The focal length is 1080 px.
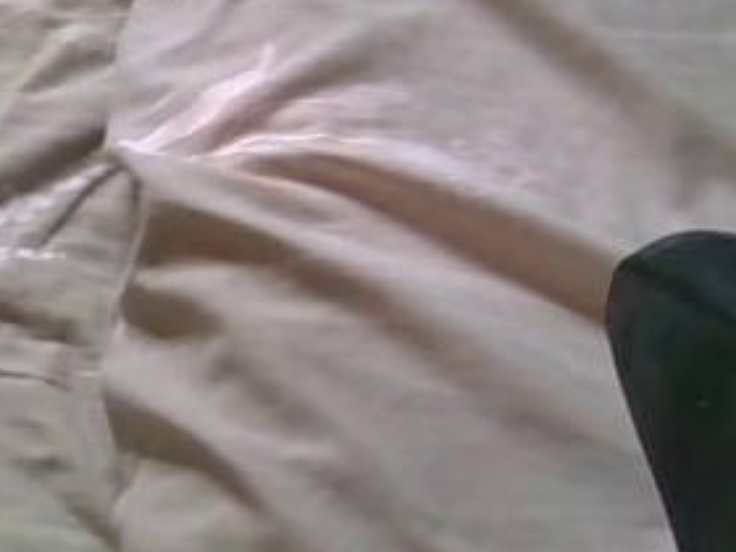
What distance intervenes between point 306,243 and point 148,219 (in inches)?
2.31

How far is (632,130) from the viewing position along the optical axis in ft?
1.321

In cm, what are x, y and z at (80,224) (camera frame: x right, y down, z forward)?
(-12.7, -2.2, 45.9)

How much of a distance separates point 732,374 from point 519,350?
241mm

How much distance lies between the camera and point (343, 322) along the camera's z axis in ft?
1.075

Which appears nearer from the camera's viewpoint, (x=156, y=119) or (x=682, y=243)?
(x=682, y=243)

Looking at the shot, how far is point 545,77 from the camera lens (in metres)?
0.418

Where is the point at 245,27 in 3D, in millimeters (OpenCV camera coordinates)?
(-50, -101, 428)

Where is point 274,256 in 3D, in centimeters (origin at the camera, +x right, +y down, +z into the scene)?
(-3.0, -0.6, 34.2)

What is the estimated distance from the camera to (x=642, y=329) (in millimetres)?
103

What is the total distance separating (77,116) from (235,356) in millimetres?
223

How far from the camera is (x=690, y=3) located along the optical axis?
0.463 meters

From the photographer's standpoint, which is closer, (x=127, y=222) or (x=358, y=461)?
(x=358, y=461)

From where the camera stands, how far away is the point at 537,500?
0.984 ft

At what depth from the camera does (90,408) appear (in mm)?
405

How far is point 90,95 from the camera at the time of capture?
507mm

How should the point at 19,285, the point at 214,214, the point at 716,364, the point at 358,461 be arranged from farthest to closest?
1. the point at 19,285
2. the point at 214,214
3. the point at 358,461
4. the point at 716,364

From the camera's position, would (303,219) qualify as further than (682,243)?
Yes

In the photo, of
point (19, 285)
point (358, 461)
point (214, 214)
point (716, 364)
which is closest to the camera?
point (716, 364)

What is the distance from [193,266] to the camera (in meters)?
0.349

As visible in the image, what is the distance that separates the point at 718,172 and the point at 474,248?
3.98 inches

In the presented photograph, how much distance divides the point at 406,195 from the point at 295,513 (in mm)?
119

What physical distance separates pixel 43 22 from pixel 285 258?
0.275m
